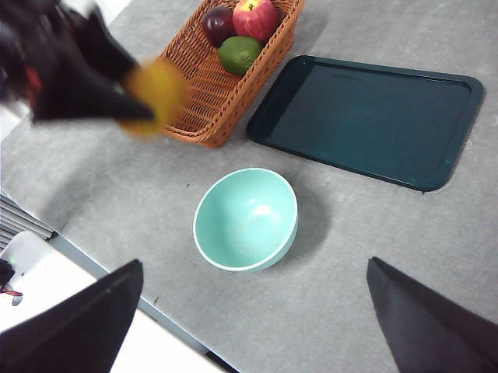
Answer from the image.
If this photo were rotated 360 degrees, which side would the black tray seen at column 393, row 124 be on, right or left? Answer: right
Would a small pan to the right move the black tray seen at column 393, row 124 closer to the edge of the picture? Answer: no
